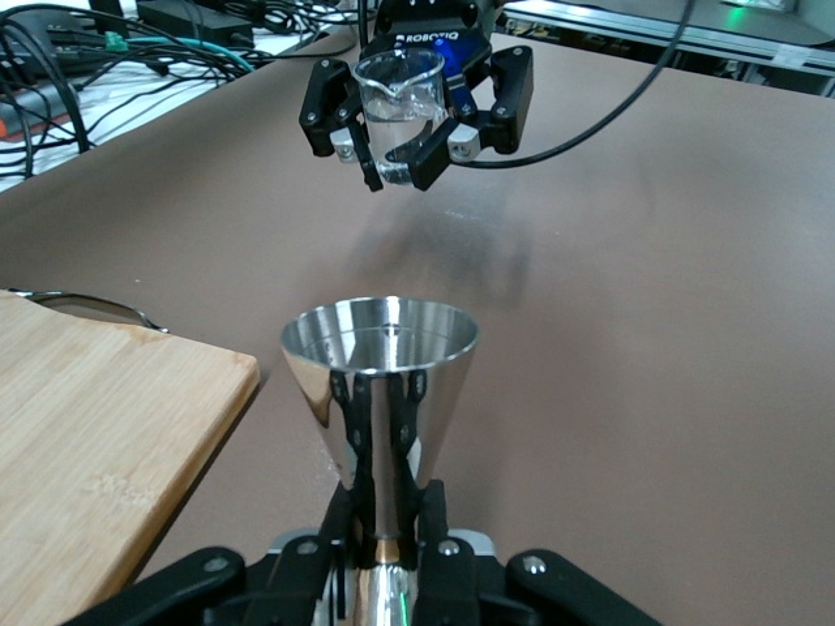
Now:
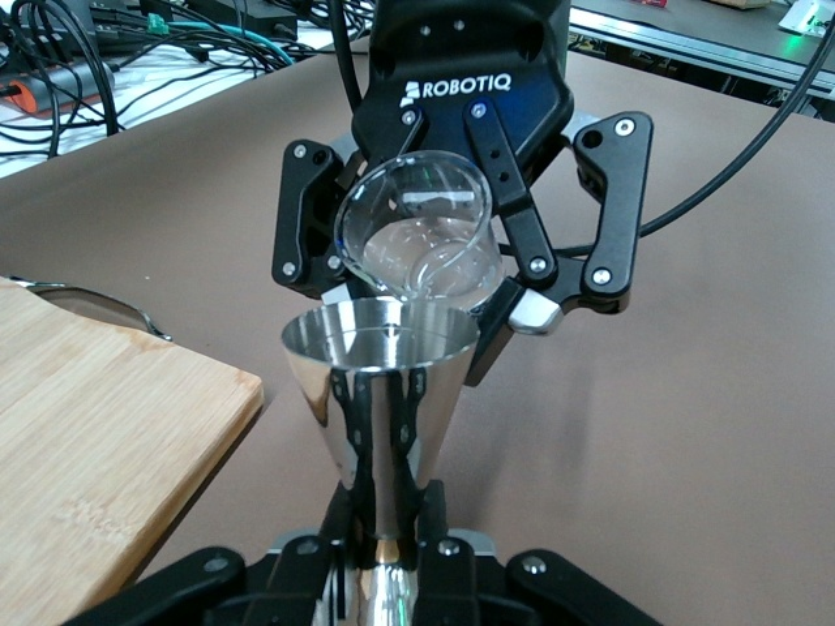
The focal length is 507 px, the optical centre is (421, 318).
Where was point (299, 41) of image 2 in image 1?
[257, 48]
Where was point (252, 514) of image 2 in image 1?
[260, 476]
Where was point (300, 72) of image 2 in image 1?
[263, 77]
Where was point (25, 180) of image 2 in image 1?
[6, 201]
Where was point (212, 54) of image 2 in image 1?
[172, 67]
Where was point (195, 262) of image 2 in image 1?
[180, 263]
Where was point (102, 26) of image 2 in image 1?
[61, 48]
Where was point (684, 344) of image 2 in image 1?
[643, 298]
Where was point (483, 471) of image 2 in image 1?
[466, 422]
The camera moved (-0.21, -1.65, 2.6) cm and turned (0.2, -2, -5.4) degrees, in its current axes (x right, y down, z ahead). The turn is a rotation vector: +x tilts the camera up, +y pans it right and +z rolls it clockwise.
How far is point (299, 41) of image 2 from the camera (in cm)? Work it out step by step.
In image 1: (257, 48)
Lens distortion: small
Without the rotation = (257, 48) rotated by (-0.2, 2, 5.4) degrees = (302, 40)
Parallax in x = 302 - 299 = 3 px, too small to triangulate
Depth: about 79.8 cm
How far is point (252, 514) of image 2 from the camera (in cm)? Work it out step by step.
In image 1: (260, 476)
Lens distortion: small
Without the rotation = (260, 476) rotated by (-0.2, 2, 5.4) degrees = (265, 461)
Parallax in y = 461 - 514 = -53 px
Pixels from centre = 461 - 318 = 143 px
Depth = (focal length * move down - pixels from centre * move ahead) / parallax = (507 * (-1.65) - 143 * 2.6) / (-53) = (-836.55 - 371.8) / (-53) = -1208.35 / (-53) = 22.8 cm
